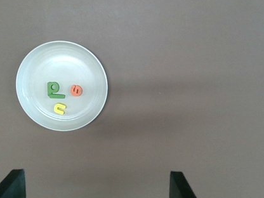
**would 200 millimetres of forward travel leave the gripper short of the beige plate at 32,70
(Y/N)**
Y

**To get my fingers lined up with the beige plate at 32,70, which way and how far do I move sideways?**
169 millimetres to the left or so.

